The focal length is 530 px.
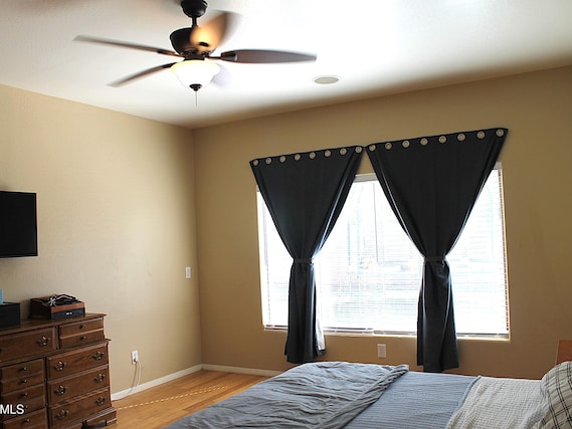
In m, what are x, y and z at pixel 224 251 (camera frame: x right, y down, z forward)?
(-0.66, 0.40, 5.67)

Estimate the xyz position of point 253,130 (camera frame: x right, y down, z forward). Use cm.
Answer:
(-34, -88, 549)

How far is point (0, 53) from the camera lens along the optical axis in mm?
3329

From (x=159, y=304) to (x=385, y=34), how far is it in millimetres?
3400

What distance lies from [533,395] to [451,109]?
2773 mm

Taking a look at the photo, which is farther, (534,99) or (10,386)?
(534,99)

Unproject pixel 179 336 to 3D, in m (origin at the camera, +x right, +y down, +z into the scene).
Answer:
(-1.12, 1.27, 5.51)

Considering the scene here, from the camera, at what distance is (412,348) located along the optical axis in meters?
4.69

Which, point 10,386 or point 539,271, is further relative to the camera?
point 539,271

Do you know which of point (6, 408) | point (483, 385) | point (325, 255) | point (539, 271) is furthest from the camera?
point (325, 255)

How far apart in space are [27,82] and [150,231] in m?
1.84

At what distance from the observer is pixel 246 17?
2.96 metres

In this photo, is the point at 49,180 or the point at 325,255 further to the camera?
the point at 325,255

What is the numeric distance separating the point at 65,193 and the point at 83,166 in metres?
0.31

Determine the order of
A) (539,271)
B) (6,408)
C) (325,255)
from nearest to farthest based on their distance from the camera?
1. (6,408)
2. (539,271)
3. (325,255)

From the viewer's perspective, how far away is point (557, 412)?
1.86 meters

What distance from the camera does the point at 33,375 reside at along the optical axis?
141 inches

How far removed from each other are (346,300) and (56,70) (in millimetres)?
3148

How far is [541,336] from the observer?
4.24 m

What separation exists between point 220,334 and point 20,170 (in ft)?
8.70

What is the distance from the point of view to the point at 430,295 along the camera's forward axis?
451 centimetres

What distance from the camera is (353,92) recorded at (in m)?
4.70

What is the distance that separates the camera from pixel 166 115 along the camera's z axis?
5.17m
